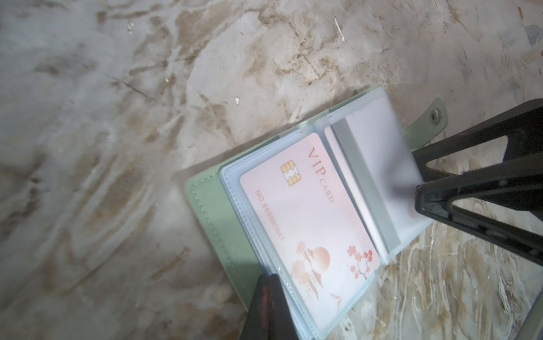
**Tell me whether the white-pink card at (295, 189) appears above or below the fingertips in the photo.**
above

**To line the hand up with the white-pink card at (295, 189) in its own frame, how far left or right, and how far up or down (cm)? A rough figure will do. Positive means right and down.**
(2, -4)

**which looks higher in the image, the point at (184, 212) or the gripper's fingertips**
the point at (184, 212)

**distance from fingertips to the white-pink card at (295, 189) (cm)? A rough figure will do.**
5

